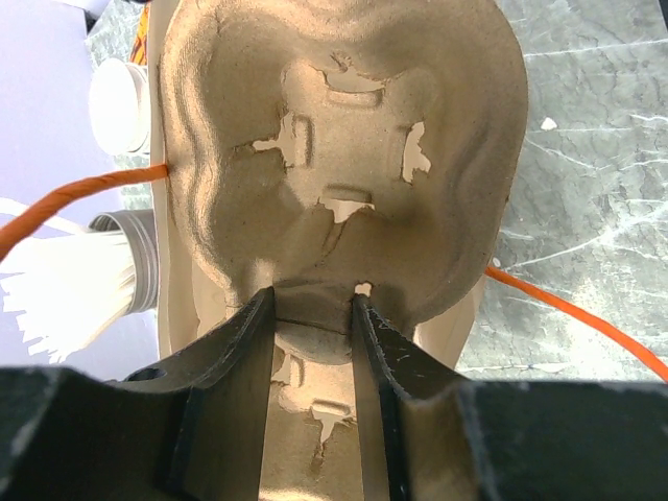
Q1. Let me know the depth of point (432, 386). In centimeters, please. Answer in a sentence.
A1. Point (432, 386) appears at a camera distance of 7.0 cm.

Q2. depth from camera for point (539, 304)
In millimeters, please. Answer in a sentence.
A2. The estimated depth of point (539, 304) from the camera is 305 mm.

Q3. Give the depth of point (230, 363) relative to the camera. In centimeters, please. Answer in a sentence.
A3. Point (230, 363) appears at a camera distance of 8.3 cm.

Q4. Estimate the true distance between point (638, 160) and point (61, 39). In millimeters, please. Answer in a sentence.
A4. Point (61, 39) lies at a distance from point (638, 160) of about 811 mm.

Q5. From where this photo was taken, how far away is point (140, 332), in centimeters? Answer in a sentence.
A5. The range from the camera to point (140, 332) is 67.2 cm.

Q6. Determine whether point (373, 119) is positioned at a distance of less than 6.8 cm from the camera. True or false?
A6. false

